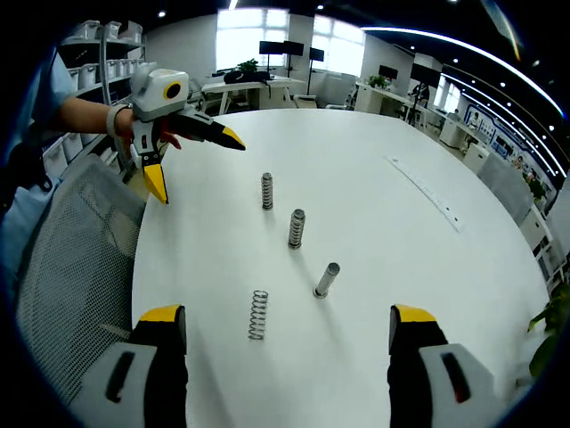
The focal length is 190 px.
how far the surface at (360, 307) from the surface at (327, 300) 41 mm
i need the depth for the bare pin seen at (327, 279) 167 mm
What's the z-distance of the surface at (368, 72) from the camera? 3707 mm
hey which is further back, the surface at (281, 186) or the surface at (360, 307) the surface at (281, 186)
